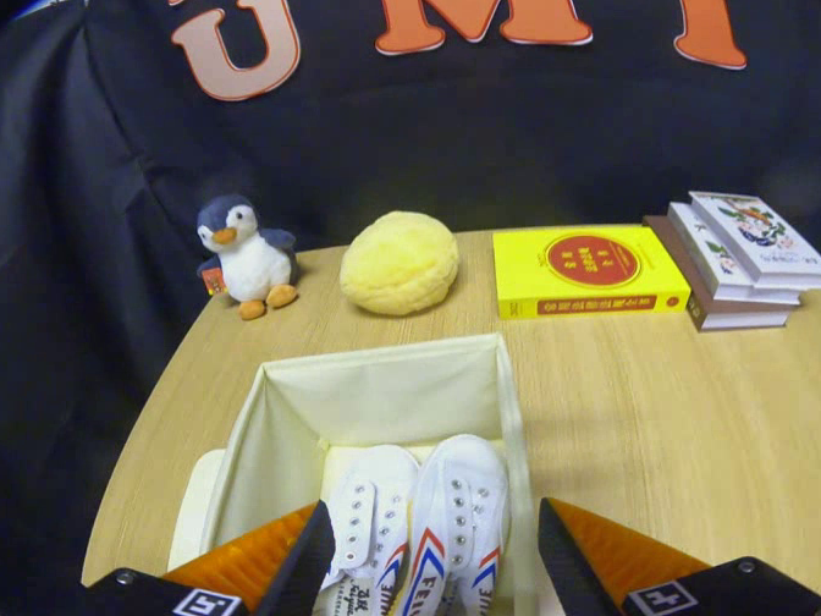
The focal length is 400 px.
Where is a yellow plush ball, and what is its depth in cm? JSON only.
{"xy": [403, 254], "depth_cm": 50.1}
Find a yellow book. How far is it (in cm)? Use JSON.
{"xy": [589, 269], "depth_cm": 51.9}
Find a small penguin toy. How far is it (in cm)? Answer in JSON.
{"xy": [252, 248], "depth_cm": 58.9}
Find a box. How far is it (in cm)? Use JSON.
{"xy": [334, 403], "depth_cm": 33.3}
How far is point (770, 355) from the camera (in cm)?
38.8
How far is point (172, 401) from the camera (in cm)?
54.4
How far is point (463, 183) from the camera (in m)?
0.72
